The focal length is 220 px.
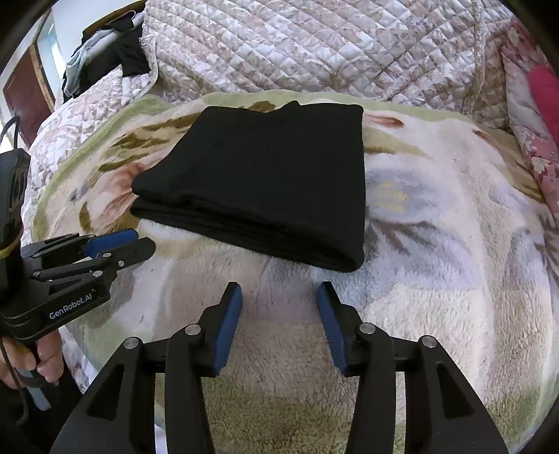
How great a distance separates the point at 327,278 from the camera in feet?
0.412

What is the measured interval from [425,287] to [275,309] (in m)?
0.093

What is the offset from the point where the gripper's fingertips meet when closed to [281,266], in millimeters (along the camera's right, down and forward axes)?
(1, -16, 5)

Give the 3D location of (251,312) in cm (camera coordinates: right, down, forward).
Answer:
(-1.5, 4.5, 11.7)

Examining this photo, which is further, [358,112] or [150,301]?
[358,112]

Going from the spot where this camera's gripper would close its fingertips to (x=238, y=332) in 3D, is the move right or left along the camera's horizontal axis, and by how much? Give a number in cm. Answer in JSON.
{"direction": "left", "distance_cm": 2.4}

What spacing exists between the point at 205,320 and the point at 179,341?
0.018 m

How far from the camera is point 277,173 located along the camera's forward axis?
0.488ft

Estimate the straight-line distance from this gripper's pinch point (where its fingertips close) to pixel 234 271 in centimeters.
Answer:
3.2

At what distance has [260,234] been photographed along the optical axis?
134 mm

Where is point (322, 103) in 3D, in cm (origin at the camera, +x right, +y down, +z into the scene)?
(5.2, -15.4, 21.8)

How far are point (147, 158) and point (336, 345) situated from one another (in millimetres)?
360

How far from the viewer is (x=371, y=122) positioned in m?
0.227

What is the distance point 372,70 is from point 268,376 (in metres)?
0.452

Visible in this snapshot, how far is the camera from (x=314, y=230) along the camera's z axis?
0.113 metres

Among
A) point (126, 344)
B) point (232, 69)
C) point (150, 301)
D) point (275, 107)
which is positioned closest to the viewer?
point (126, 344)

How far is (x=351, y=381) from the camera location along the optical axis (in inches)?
3.38

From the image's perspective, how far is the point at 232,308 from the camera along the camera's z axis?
95 mm

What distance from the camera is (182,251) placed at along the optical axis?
5.95 inches

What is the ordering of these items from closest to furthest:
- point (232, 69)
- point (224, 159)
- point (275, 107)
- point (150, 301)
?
point (150, 301) → point (224, 159) → point (275, 107) → point (232, 69)

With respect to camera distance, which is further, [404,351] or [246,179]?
[246,179]

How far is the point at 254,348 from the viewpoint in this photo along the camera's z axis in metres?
0.104

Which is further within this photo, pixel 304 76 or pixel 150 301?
pixel 304 76

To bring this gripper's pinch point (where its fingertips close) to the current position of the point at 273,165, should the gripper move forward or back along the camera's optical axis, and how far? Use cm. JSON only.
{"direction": "forward", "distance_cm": 2.7}

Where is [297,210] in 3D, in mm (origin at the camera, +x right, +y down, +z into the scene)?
(11, -13, 121)

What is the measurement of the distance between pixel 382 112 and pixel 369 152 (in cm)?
13.9

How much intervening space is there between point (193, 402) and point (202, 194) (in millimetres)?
119
